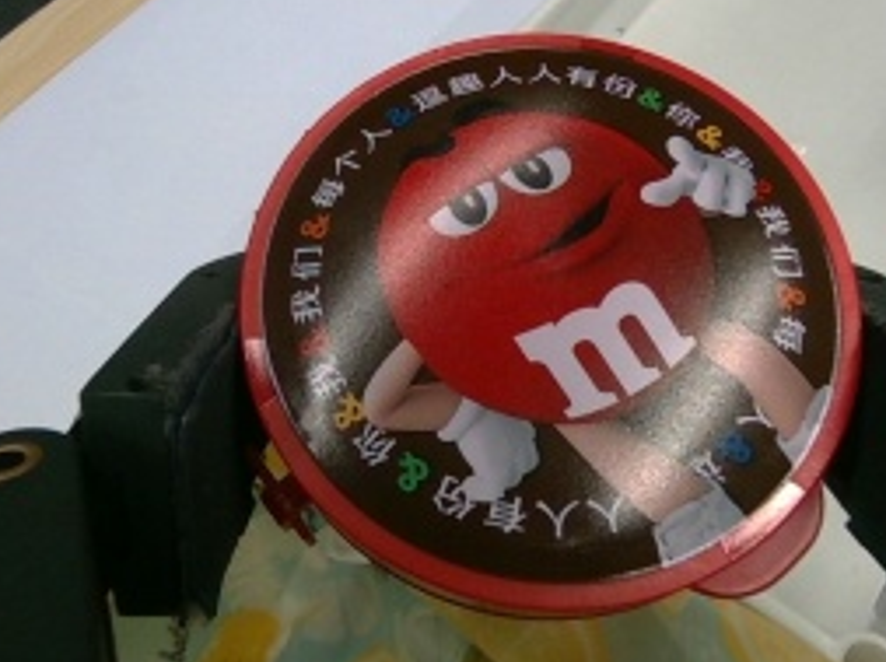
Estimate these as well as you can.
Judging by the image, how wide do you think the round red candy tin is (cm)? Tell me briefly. For the round red candy tin, the width is 5.6 cm.
